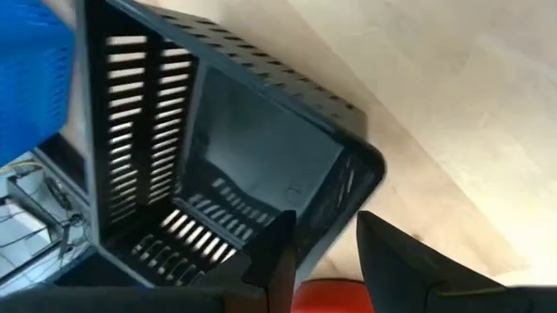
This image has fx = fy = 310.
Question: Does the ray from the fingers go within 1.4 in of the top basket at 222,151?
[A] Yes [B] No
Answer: [B]

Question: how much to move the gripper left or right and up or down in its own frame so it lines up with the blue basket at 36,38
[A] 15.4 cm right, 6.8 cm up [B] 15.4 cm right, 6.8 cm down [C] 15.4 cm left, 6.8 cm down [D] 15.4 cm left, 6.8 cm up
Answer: [D]

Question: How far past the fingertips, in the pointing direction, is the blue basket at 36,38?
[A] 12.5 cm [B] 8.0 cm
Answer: [B]

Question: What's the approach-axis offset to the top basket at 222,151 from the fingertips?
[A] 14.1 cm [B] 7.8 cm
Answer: [B]

